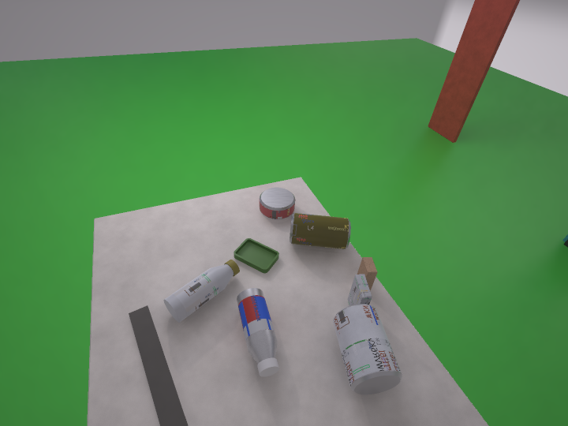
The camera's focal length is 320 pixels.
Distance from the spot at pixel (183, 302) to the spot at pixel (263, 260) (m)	0.182 metres
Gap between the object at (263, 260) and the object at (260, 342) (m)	0.064 metres
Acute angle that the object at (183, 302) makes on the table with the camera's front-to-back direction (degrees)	41°
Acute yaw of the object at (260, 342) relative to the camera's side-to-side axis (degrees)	73°
